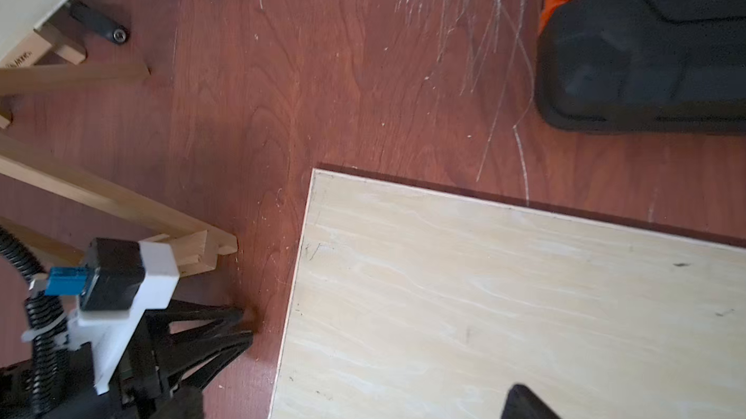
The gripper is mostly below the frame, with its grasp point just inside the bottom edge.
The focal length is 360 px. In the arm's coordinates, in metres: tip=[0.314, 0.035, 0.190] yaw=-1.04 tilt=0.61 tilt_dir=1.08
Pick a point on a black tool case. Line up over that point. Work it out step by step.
Black tool case: pixel (716, 29)
Spot straight below the gripper: (440, 292)
Offset right in the image ≈ 0.130 m
Offset up in the image ≈ 0.128 m
Image right, in the arm's axes = (cos(yaw), sin(yaw)) = (cos(-1.04), sin(-1.04)) = (0.506, -0.862)
Image up, in the arm's axes = (-sin(yaw), cos(yaw)) = (0.862, 0.506)
Move = offset right × image right + offset up × image up = 0.130 × (0.506, -0.862) + 0.128 × (0.862, 0.506) = (0.176, -0.047) m
Goal = tip + move = (0.314, 0.035) + (0.176, -0.047) = (0.490, -0.012) m
Distance to move = √(0.176² + (-0.047)²) = 0.182 m
Lined up already (within 0.02 m)? 0.182 ≥ 0.02, so no
